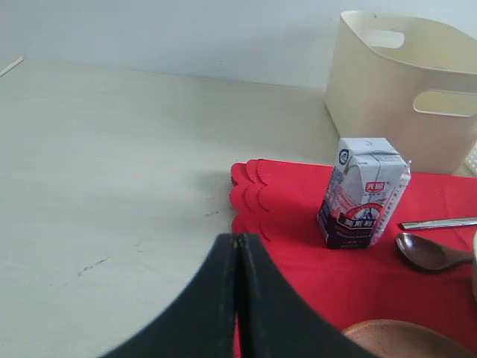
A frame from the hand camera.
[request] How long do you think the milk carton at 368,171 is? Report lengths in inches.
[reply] 4.1 inches.
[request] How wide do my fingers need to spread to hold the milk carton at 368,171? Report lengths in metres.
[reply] 0.052 metres.
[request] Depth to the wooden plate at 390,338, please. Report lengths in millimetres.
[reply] 277 millimetres.
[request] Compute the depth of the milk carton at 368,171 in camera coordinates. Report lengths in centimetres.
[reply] 29.4 centimetres.
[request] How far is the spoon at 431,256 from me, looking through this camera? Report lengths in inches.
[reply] 13.7 inches.
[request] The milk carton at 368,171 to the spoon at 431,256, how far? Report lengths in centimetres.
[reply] 12.5 centimetres.
